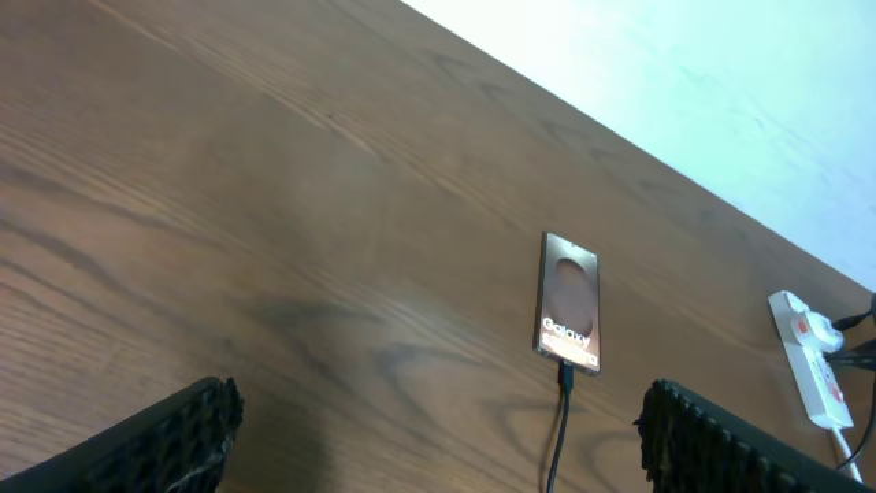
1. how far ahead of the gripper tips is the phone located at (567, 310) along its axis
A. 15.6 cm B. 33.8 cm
B
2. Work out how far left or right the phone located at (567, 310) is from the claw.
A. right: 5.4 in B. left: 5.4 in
A
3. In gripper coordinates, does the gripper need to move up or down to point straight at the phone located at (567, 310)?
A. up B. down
B
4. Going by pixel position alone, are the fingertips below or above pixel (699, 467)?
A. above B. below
A
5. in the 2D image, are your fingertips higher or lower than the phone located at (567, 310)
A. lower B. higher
A
